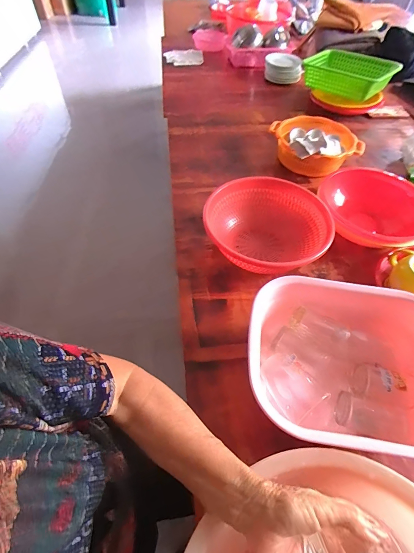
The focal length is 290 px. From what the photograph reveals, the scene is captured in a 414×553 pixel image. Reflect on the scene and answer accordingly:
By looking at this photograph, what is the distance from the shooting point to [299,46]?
1.495 m

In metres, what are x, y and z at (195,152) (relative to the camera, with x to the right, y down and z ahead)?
(-0.036, -0.381, 0.880)

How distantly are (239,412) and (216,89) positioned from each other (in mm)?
1242

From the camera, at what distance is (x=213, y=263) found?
633 mm

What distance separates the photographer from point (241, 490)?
276 millimetres

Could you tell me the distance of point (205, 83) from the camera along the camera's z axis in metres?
1.232

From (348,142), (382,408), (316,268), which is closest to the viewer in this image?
(382,408)

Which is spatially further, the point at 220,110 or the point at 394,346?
the point at 220,110

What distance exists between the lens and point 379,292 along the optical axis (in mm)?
455

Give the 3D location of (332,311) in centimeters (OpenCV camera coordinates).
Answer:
(21.5, 6.0, 49.1)

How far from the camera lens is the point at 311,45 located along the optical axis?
1450 millimetres

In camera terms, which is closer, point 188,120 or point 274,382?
point 274,382

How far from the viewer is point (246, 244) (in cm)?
65.3

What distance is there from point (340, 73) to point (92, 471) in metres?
1.419

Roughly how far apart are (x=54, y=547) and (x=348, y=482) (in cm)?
30.1

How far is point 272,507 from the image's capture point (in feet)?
0.871

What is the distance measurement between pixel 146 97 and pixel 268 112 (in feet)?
4.617

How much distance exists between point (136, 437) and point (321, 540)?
0.686ft

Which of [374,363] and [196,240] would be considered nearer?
[374,363]

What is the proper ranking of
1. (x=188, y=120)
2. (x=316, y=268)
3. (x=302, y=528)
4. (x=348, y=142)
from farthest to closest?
(x=188, y=120) → (x=348, y=142) → (x=316, y=268) → (x=302, y=528)

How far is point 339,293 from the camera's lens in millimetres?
474

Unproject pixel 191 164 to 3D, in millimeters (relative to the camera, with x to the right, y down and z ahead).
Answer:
(-44, -327, 837)
